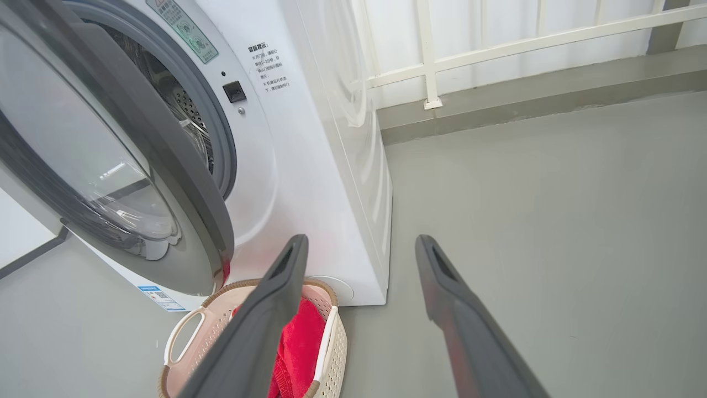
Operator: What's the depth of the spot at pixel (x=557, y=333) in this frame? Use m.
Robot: 0.48 m
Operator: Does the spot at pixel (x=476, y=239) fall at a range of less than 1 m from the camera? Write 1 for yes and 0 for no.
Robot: 1
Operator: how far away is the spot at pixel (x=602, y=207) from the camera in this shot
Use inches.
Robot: 26 in
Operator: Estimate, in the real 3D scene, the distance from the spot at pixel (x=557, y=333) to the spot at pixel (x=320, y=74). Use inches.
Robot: 23 in
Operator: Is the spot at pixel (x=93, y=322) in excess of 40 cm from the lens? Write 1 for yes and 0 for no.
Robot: 1
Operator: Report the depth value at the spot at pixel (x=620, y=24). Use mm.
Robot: 970 mm
